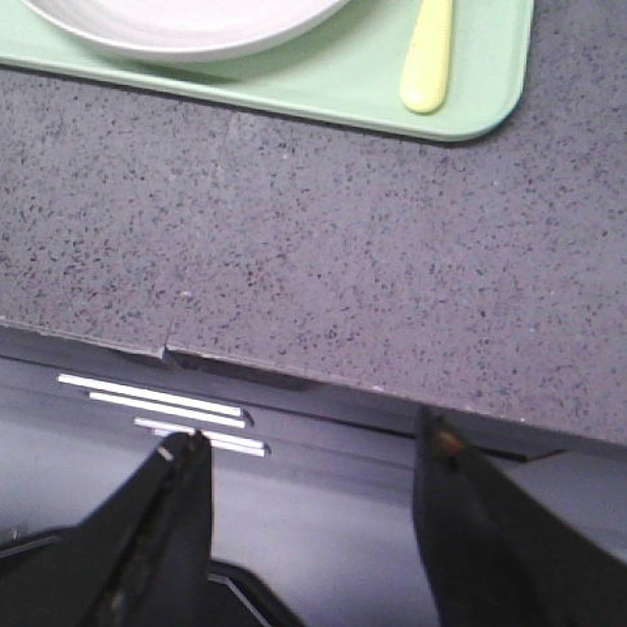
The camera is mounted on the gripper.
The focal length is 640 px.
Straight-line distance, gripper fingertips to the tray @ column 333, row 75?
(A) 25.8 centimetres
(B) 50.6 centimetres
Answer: (A)
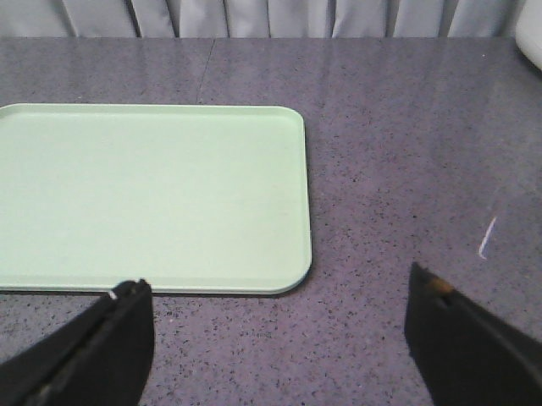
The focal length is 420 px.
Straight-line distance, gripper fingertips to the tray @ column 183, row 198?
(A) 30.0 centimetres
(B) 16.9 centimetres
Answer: (A)
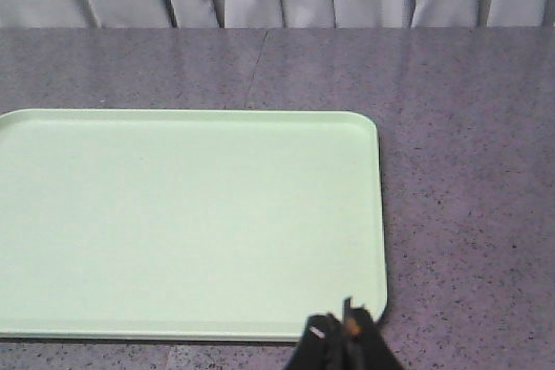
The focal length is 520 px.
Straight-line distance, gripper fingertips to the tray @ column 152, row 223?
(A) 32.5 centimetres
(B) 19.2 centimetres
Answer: (A)
